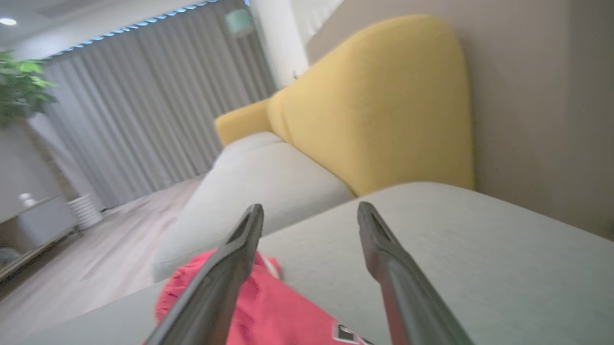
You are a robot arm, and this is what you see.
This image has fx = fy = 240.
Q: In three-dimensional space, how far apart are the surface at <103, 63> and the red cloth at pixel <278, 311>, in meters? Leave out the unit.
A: 3.97
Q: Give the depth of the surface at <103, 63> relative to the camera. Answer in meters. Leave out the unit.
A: 2.80
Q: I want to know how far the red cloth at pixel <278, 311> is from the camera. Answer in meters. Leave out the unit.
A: 0.19
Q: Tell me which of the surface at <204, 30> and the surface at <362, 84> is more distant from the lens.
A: surface at <204, 30>
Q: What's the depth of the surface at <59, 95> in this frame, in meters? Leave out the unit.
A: 2.76
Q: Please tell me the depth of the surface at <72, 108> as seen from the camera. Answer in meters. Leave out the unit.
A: 2.83
